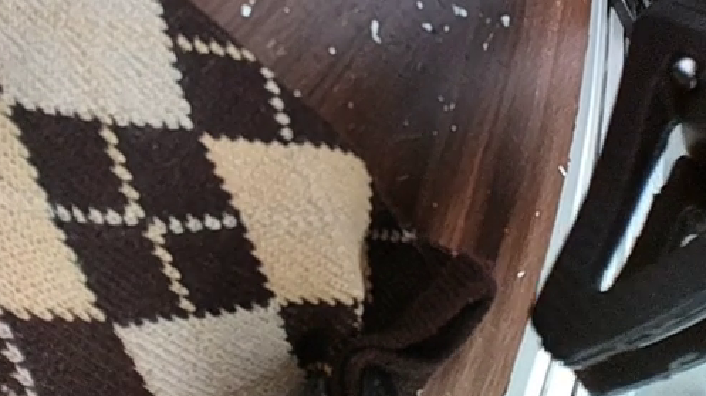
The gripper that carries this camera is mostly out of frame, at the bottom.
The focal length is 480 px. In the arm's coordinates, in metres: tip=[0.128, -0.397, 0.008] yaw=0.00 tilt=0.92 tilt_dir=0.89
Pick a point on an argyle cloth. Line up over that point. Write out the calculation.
Argyle cloth: pixel (129, 239)
Going straight down, the gripper lands at: (345, 390)
Error right in the image ≈ -0.047 m
Error up in the image ≈ 0.031 m
Image right, in the arm's axes = (cos(yaw), sin(yaw)) = (cos(0.00), sin(0.00)) = (1.000, 0.000)
Image up, in the arm's axes = (-sin(yaw), cos(yaw)) = (0.000, 1.000)
Move = error right × image right + error up × image up = -0.047 × (1.000, 0.000) + 0.031 × (0.000, 1.000) = (-0.047, 0.031) m
Target = tip + move = (0.128, -0.397) + (-0.047, 0.031) = (0.081, -0.366) m
Length of the move = √((-0.047)² + 0.031²) = 0.056 m
Lined up to begin with (within 0.02 m)? 0.056 ≥ 0.02, so no
